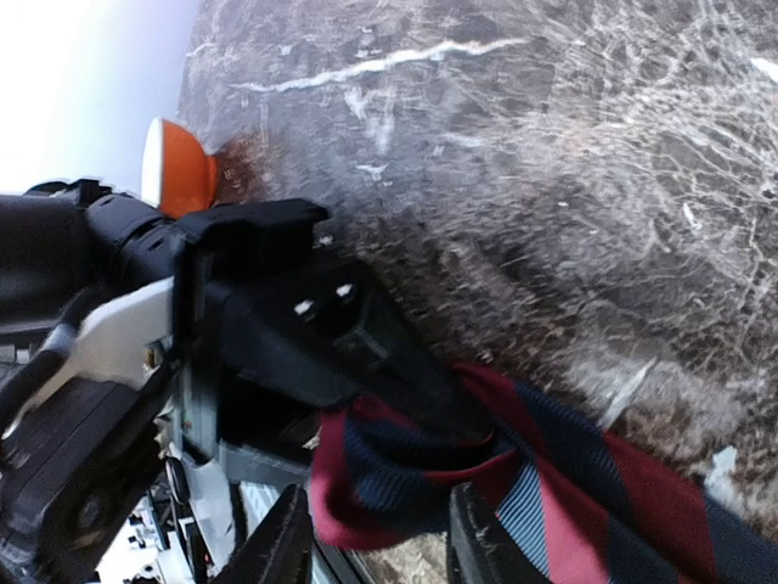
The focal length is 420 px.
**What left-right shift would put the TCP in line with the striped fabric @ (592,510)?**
right by 2.2 inches

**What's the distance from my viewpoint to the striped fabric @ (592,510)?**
3.5 inches

